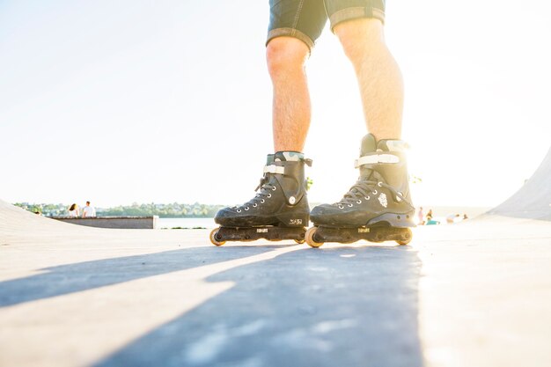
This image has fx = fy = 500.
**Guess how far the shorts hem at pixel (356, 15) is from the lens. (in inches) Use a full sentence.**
Measured from the camera, the shorts hem at pixel (356, 15) is 60.3 inches away.

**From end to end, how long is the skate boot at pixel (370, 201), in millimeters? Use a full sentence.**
The maximum extent of the skate boot at pixel (370, 201) is roughly 385 millimeters.

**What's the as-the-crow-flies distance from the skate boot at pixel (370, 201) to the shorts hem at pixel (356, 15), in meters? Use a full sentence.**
The skate boot at pixel (370, 201) and the shorts hem at pixel (356, 15) sit about 0.577 meters from each other.

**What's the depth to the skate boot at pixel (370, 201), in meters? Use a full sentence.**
The skate boot at pixel (370, 201) sits 1.412 meters from the camera.

